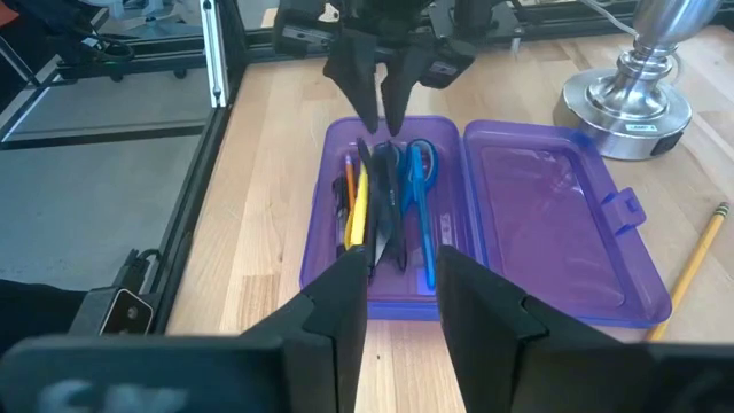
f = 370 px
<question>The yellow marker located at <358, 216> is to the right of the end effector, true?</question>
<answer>No.</answer>
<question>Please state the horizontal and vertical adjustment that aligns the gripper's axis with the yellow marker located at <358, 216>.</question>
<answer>Shift 1.8 cm to the left and 7.1 cm down.</answer>
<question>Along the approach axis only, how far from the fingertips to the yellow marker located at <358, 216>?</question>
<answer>Looks like 21.6 cm.</answer>
